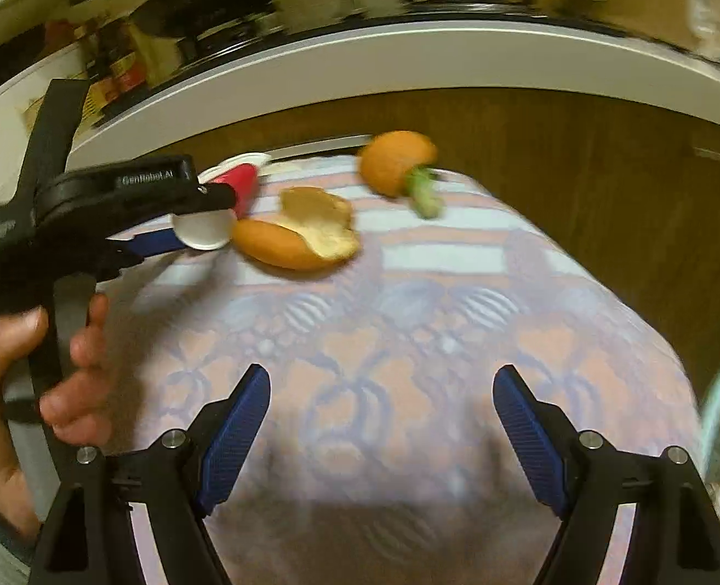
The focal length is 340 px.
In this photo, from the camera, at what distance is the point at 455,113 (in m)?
0.26

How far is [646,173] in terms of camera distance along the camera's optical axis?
0.25 metres

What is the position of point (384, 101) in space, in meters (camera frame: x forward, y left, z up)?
(0.254, -0.018, 0.163)

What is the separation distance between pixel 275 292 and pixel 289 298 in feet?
0.04

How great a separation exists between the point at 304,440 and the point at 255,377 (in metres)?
0.05

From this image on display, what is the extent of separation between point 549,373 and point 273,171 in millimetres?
271

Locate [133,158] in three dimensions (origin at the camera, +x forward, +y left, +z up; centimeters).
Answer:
(29.8, 26.1, 14.9)

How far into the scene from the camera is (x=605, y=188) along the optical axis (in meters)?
0.28

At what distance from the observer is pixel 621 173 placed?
0.26 m

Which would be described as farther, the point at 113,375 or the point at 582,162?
the point at 582,162

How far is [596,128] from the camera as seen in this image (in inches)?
9.20

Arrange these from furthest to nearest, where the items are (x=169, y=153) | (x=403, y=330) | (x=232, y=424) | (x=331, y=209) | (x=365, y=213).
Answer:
1. (x=169, y=153)
2. (x=365, y=213)
3. (x=331, y=209)
4. (x=403, y=330)
5. (x=232, y=424)

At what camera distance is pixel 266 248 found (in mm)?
197

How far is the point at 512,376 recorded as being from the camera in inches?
4.01

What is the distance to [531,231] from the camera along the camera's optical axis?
0.633ft

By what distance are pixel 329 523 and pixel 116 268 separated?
220 mm

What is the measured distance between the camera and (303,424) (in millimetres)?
147

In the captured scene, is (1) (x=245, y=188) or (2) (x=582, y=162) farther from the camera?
(2) (x=582, y=162)

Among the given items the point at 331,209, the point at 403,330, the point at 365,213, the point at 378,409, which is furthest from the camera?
the point at 365,213

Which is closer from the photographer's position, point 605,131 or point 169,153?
point 605,131

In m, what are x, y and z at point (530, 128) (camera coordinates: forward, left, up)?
(0.253, -0.153, 0.150)

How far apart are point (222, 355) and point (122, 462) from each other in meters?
0.12

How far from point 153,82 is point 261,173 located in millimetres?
786
